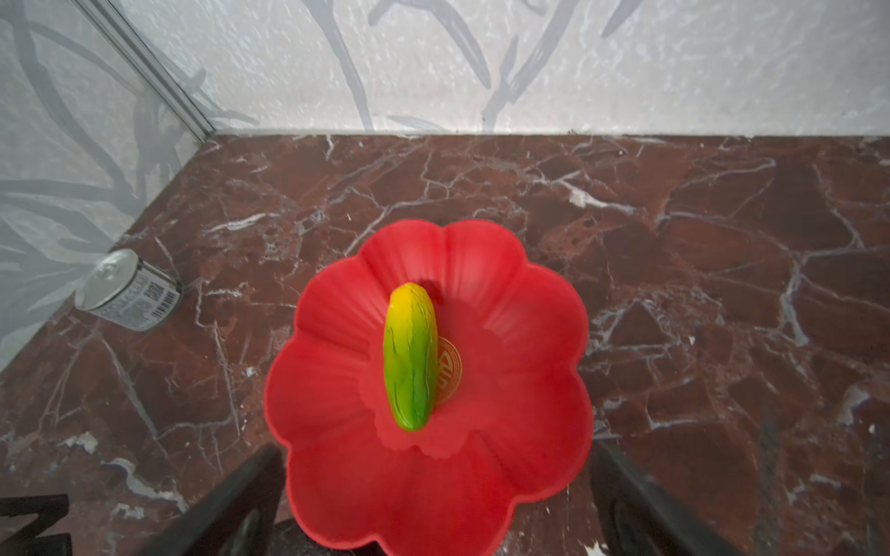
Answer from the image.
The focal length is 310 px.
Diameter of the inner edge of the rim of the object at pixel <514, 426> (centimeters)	23.3 cm
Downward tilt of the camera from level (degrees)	56°
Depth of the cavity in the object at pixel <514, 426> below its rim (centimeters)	4.9 cm
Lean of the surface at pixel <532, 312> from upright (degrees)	45°
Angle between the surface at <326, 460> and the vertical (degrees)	43°
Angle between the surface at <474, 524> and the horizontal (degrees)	51°
